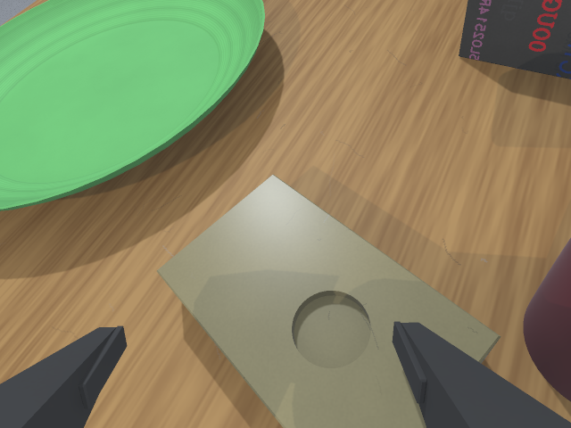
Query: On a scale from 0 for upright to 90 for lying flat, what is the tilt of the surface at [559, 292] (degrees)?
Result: 1
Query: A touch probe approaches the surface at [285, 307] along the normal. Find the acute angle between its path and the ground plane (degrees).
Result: 90
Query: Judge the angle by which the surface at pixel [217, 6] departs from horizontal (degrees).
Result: 29
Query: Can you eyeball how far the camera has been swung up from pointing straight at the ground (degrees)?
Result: 38
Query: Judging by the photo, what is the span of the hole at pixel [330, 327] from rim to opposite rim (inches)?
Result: 0.8
